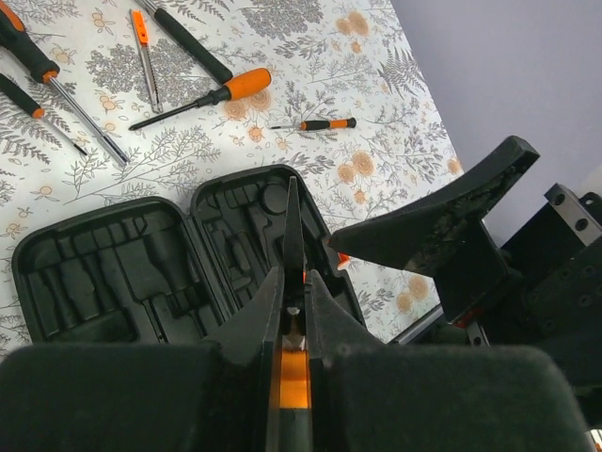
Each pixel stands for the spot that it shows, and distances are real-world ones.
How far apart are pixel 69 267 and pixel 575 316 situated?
341mm

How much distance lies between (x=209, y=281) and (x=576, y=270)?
287mm

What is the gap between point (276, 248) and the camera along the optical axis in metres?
0.421

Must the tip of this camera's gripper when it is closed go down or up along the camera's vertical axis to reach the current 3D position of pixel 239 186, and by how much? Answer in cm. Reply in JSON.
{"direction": "up", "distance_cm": 6.9}

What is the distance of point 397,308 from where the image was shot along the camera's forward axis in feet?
1.693

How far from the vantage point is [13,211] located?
309mm

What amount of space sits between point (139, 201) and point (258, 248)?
0.133 metres

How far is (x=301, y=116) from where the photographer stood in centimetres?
50.4

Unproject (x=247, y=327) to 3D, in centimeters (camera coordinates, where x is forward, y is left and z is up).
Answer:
(8.7, 1.3, -2.3)

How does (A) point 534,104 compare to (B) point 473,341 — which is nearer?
(B) point 473,341

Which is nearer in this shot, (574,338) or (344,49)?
(574,338)

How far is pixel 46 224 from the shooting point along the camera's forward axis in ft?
1.046

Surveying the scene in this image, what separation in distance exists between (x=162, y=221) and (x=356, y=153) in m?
0.303

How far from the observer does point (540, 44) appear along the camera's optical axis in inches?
22.52

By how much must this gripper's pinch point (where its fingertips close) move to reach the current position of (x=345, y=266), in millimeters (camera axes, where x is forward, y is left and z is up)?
(335, -60, -28)

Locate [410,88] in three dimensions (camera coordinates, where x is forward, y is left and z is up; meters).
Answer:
(0.657, -0.194, 0.257)

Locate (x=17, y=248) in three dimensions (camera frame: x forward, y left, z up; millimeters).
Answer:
(276, 219, -13)

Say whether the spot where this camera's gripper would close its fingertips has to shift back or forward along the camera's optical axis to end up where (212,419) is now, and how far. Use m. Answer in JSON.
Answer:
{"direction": "back", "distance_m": 0.114}

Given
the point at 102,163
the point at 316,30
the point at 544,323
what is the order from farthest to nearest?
the point at 316,30 → the point at 102,163 → the point at 544,323

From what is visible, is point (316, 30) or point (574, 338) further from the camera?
point (316, 30)

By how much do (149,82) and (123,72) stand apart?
0.087 ft

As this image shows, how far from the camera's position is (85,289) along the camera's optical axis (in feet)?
0.988

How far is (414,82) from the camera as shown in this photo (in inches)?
26.28

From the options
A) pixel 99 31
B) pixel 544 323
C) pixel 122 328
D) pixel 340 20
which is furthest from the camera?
pixel 340 20

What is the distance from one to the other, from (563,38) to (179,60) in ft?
1.849

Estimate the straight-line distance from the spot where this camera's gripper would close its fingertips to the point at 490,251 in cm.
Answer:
12.0

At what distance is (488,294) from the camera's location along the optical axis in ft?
0.640
